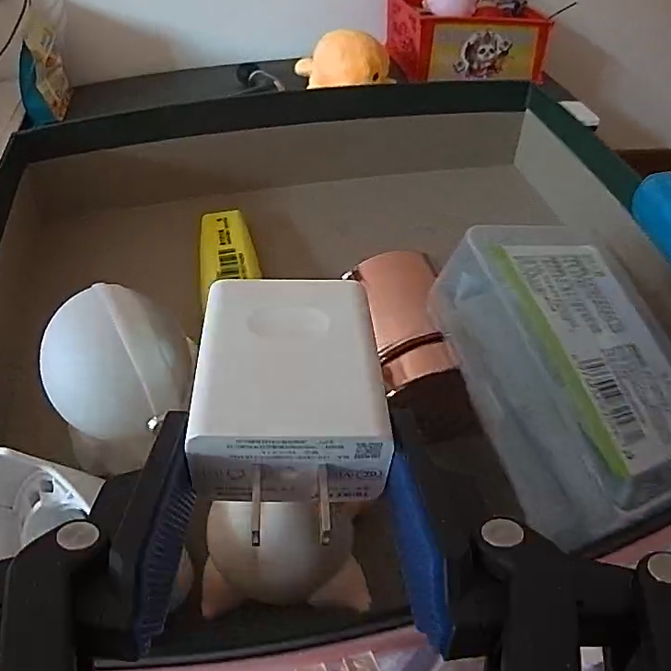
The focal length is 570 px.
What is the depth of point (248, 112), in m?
0.270
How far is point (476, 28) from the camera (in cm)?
104.4
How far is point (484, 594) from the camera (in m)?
0.067
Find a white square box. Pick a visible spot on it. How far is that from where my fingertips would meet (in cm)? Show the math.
Where the fingertips would meet: pixel (282, 428), depth ≈ 13.1 cm
White square box: pixel (288, 404), depth ≈ 10.4 cm
Ahead = object depth - fingertip depth = 10.4 - 13.1 = -2.7 cm
Right of the fingertips ≈ 0.1 cm
Down from the fingertips ≈ -1.2 cm
Distance = sqrt(ahead^2 + right^2 + down^2) = sqrt((-2.7)^2 + 0.1^2 + (-1.2)^2) = 3.0 cm
